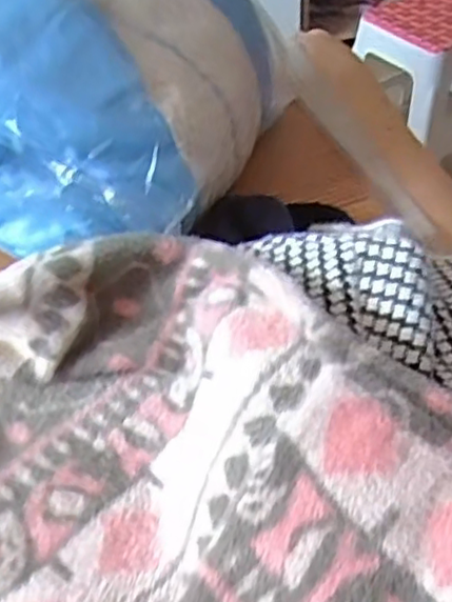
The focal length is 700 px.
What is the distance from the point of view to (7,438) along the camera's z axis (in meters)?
0.578

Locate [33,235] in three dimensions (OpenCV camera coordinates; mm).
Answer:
(-173, -58, 645)

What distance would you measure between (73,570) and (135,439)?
0.113 m

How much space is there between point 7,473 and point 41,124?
11.52 inches

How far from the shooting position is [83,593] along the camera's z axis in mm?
481

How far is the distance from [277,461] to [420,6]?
4.735 feet

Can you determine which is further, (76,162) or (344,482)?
(76,162)

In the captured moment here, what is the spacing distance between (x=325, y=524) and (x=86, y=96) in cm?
41.8

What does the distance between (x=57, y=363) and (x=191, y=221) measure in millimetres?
195

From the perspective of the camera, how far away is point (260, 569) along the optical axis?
1.417 ft

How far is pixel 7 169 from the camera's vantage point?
2.080 feet

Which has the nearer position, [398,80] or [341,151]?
[341,151]

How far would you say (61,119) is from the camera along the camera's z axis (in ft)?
2.041

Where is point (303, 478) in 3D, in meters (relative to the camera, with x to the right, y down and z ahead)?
(0.049, 0.111, 0.431)

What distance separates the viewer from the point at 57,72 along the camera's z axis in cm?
62.1

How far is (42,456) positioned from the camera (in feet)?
1.831

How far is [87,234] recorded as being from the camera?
25.40 inches

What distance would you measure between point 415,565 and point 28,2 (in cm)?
54.7

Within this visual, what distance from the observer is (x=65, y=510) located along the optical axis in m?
0.523

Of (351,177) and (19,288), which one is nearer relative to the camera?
(19,288)

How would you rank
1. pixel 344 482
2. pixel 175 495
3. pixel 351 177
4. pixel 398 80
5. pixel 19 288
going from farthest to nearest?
pixel 398 80, pixel 351 177, pixel 19 288, pixel 175 495, pixel 344 482

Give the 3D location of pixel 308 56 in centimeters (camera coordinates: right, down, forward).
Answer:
(12.2, -35.9, 105.0)

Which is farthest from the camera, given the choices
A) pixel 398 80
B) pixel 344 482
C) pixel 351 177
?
pixel 398 80
